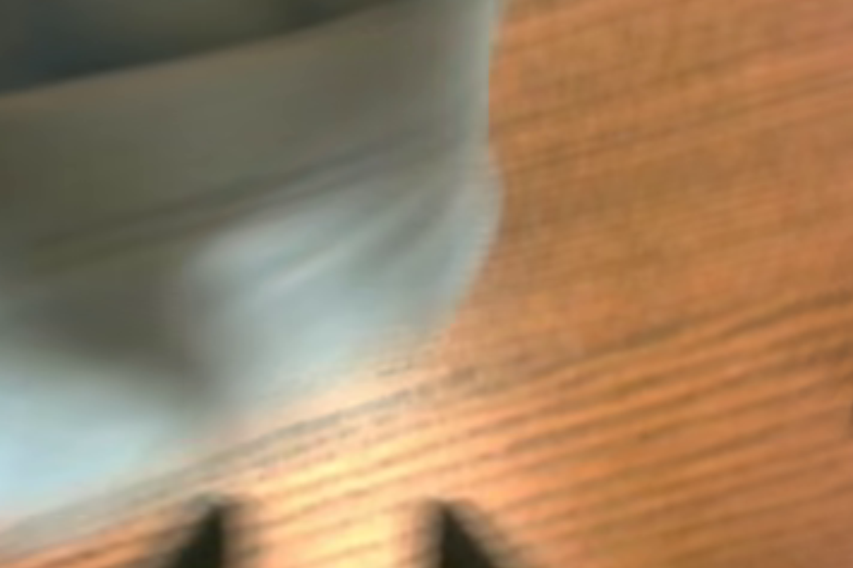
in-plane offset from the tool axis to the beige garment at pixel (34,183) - Left 5.5 cm, then up 2.3 cm
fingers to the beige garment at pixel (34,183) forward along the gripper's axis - 6.5 cm
